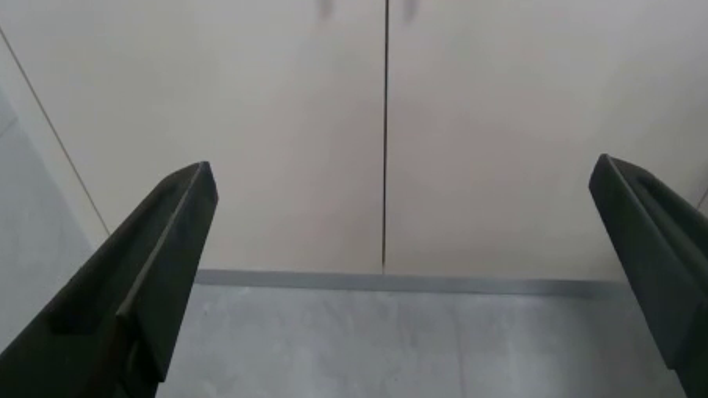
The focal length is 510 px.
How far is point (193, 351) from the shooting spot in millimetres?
826

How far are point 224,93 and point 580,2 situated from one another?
0.384 metres

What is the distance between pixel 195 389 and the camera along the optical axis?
785mm

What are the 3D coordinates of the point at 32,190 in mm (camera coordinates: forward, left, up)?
(648, 411, 11)

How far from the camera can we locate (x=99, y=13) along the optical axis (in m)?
0.521

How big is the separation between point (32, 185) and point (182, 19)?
316 millimetres

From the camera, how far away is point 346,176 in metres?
0.654

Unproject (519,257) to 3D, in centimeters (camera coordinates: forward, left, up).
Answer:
(74.2, -24.3, -8.7)

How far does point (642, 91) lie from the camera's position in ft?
1.766

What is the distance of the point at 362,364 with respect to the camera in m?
0.805

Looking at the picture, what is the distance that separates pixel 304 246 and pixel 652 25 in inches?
20.37

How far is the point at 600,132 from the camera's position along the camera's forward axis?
579 millimetres

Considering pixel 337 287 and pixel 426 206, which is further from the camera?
pixel 337 287

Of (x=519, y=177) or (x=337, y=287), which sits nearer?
(x=519, y=177)

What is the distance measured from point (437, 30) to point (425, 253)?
350 millimetres

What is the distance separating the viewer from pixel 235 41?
0.532 metres

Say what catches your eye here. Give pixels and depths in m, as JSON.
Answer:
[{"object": "cabinet doors", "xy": [386, 52], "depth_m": 0.532}]
